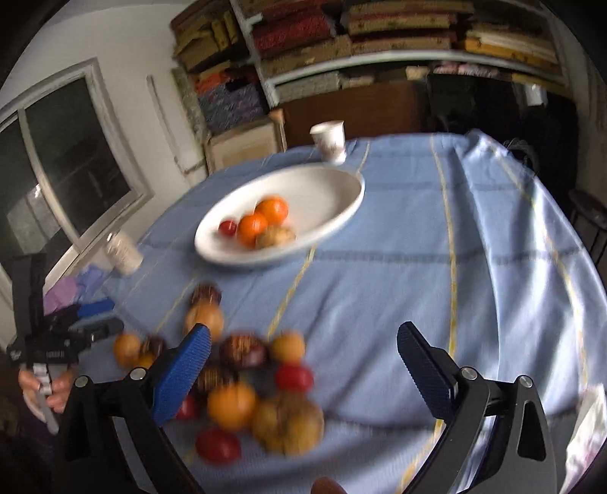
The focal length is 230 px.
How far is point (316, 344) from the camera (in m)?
0.184
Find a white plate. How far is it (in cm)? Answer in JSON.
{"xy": [323, 196], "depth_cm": 36.2}
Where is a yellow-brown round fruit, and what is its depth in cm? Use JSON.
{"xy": [287, 349], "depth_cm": 16.7}
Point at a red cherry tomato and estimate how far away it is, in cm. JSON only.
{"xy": [218, 446], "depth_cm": 11.2}
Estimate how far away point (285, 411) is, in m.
0.118
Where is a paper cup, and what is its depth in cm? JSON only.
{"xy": [327, 134], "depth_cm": 44.0}
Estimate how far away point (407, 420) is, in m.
0.115
